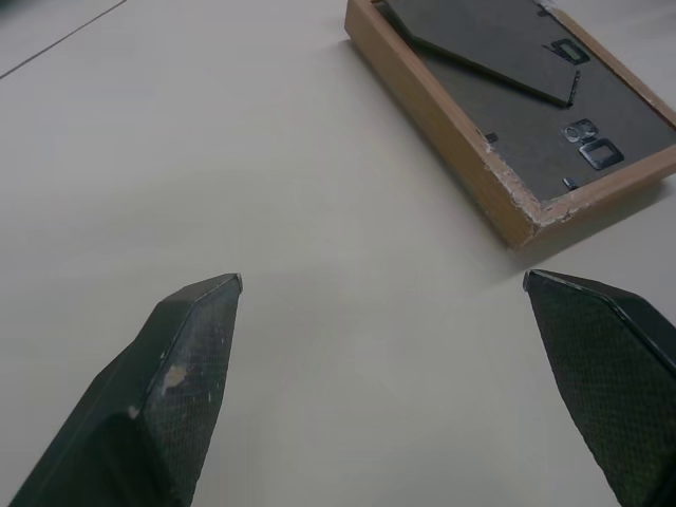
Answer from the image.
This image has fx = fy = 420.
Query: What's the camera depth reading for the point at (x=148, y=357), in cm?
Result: 6.3 cm
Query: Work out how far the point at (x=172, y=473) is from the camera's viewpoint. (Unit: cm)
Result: 6.2 cm
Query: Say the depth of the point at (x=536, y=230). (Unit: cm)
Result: 17.6 cm
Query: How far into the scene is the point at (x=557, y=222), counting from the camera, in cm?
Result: 18.0 cm
